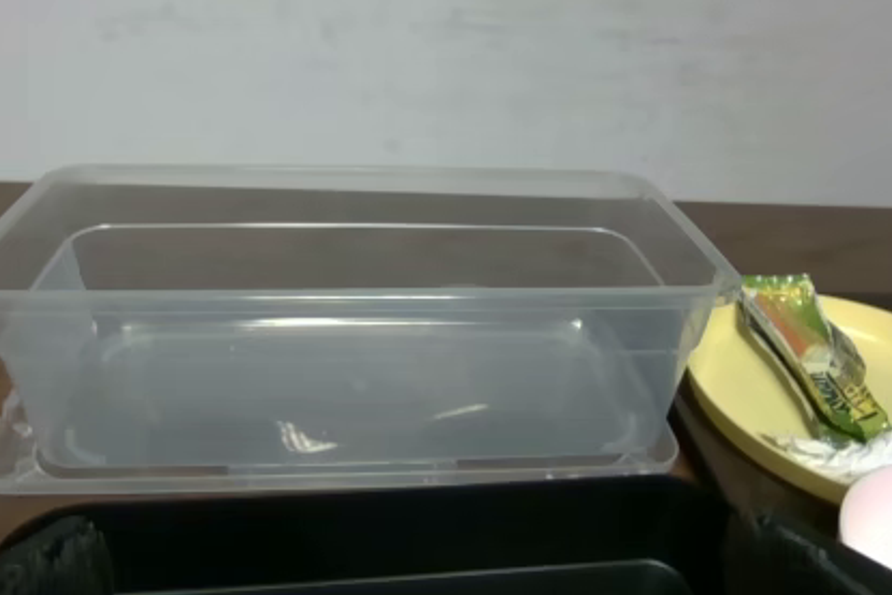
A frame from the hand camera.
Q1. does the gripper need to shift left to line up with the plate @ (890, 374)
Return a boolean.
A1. false

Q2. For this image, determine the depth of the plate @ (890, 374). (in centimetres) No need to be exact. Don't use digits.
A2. forty centimetres

